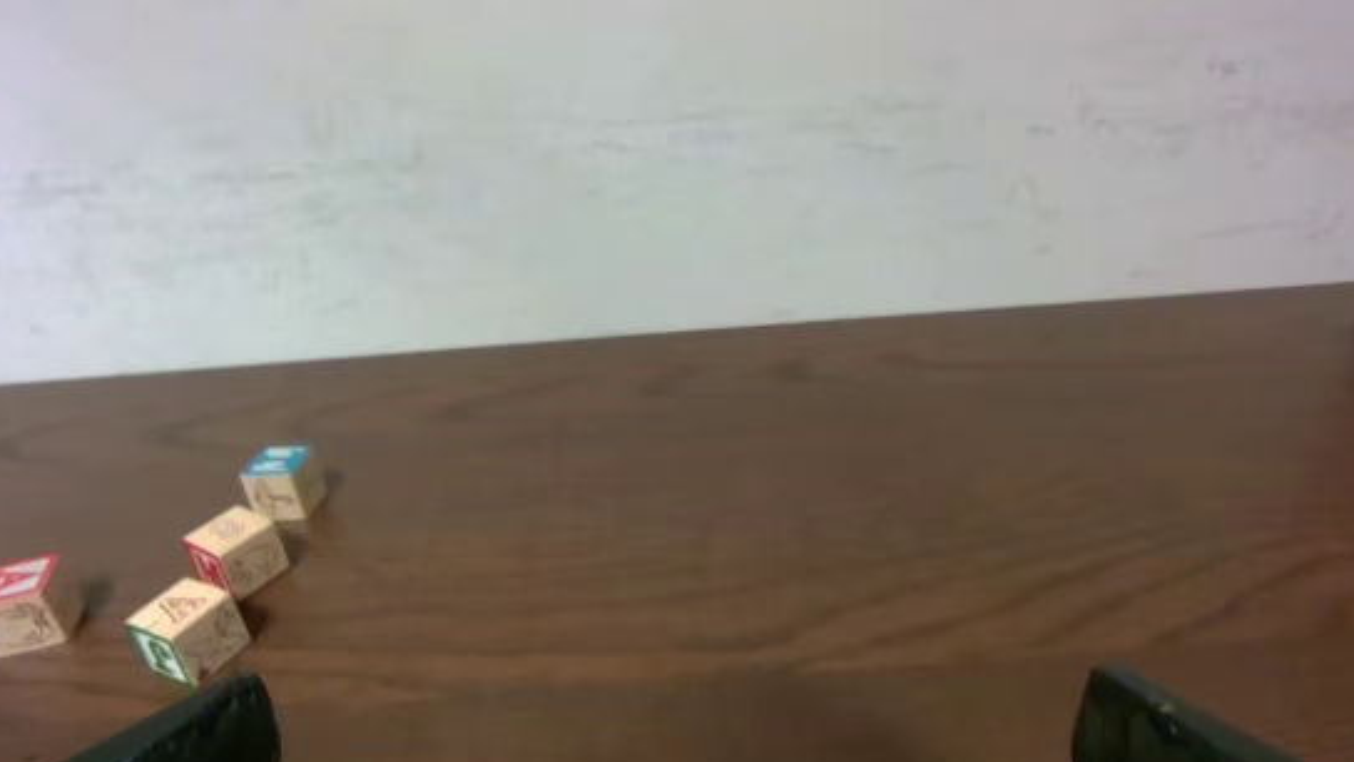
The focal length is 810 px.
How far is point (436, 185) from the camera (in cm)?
55.3
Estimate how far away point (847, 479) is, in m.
0.429
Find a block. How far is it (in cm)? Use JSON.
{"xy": [23, 608], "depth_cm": 34.9}
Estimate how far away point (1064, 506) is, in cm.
39.4
